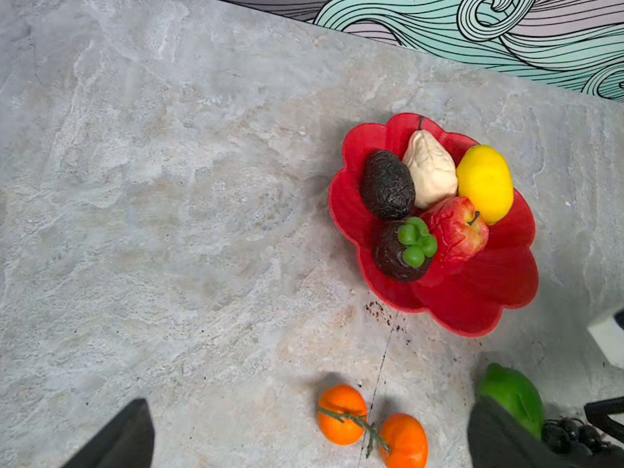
**Which way should I slide the crop box to centre the yellow lemon, right or left?
(1) right
(2) left**
1

**The yellow lemon would vanish from the frame earliest under a pan in which direction, right or left?
(1) right
(2) left**
2

**If the red scalloped fruit bowl at (468, 293) were pushed to the right in the image, would it end up nearer the photo's centre?
(1) no
(2) yes**
1

